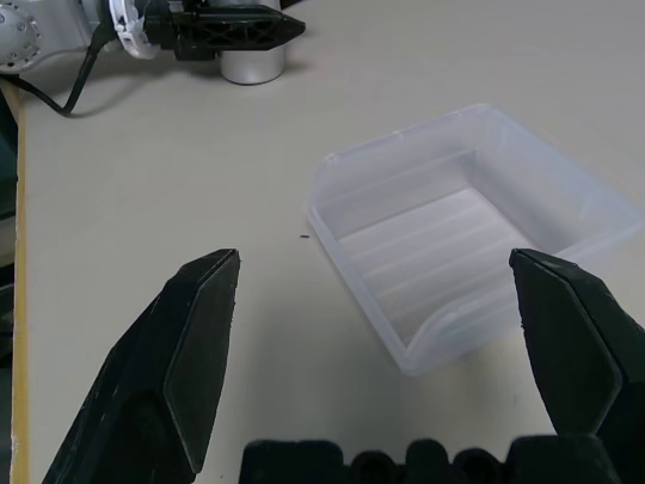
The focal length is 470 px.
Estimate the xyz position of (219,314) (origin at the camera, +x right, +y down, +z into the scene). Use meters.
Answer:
(-0.023, 0.016, 0.107)

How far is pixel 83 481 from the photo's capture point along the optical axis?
6.3 cm

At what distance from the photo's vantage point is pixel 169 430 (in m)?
0.080

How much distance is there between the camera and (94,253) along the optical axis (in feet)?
0.840

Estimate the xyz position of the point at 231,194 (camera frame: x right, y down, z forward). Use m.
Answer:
(-0.055, -0.029, 0.283)

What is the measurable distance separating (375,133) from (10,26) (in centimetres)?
25.2

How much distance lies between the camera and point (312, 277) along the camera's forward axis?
22.7cm

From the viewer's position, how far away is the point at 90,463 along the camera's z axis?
0.065m

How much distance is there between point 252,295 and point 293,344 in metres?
0.035

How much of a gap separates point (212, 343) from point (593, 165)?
0.828 feet

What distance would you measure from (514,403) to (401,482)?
0.130 meters

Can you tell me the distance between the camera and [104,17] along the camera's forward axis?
330 millimetres

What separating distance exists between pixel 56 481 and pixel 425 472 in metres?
0.049

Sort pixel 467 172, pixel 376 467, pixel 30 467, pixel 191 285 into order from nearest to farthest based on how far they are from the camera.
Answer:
pixel 376 467 < pixel 191 285 < pixel 30 467 < pixel 467 172

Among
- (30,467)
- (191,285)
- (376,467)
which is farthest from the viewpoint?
(30,467)

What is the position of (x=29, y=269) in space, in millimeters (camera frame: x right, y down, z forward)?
(-154, 14, 250)

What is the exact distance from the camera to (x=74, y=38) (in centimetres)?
33.5

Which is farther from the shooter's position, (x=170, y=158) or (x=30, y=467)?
(x=170, y=158)

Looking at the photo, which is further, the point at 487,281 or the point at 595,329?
the point at 487,281

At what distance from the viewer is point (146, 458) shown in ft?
0.254

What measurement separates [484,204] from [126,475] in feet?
0.713

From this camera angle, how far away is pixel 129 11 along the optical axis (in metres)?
0.321
